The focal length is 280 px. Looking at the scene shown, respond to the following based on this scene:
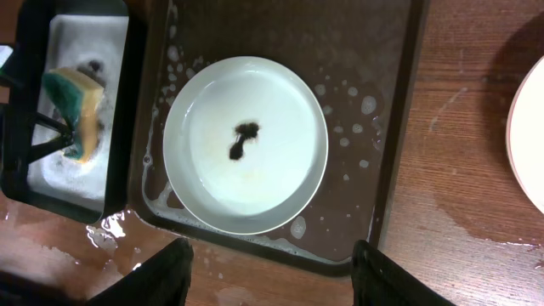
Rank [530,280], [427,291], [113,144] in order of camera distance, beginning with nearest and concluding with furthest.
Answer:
[427,291]
[530,280]
[113,144]

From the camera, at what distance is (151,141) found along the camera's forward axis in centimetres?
34.7

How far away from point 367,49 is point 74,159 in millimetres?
387

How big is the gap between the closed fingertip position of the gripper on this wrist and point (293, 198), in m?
0.20

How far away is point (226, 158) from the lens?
314 mm

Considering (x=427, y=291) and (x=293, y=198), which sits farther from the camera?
(x=293, y=198)

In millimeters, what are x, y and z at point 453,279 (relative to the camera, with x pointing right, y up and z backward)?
(169, -117, -250)

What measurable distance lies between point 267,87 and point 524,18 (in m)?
0.23

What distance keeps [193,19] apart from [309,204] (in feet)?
0.84

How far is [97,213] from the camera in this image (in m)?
0.36

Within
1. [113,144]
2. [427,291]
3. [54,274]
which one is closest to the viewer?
[427,291]

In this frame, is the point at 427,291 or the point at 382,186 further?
the point at 382,186

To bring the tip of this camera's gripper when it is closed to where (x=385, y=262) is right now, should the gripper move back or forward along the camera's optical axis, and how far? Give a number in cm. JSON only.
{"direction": "back", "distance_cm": 2.0}

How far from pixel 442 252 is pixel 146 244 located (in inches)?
13.04

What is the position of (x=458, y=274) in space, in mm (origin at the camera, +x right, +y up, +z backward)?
(173, -111, -249)

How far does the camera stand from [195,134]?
32.6cm

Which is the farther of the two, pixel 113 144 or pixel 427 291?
pixel 113 144

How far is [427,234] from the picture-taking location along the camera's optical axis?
0.26 meters

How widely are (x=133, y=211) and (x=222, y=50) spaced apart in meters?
0.23

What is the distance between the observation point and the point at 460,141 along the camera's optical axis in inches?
9.82

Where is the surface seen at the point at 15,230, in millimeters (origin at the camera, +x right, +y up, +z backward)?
(-391, -121, -421)

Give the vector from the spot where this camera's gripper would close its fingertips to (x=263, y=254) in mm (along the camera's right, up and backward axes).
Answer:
(-6, -76, -204)

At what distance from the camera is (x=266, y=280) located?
11.88 inches

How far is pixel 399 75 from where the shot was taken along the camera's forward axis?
0.26 m

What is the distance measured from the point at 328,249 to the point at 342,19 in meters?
0.24

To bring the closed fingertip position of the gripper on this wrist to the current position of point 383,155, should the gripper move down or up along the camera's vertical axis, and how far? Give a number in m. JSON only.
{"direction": "up", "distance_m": 0.032}

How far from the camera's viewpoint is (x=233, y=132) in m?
0.31
